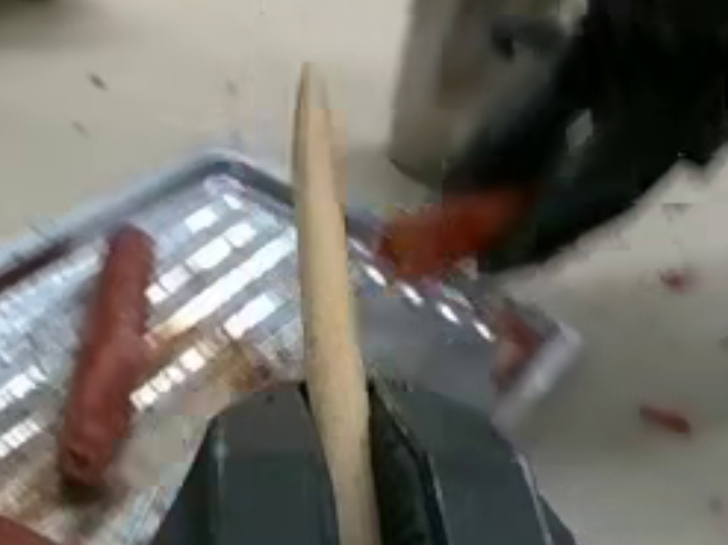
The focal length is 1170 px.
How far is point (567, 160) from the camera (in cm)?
31.7
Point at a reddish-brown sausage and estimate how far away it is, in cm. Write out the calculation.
Pixel: (446, 234)
Edges: (381, 257), (528, 205)
Span in pixels = sqrt((528 - 381)^2 + (257 - 205)^2) = 156 px
Real span: about 4.2 cm
Depth = focal length * real span / span in pixels = 1170 * 4.2 / 156 = 31.5 cm
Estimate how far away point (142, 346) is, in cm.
28.8
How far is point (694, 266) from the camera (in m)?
0.405
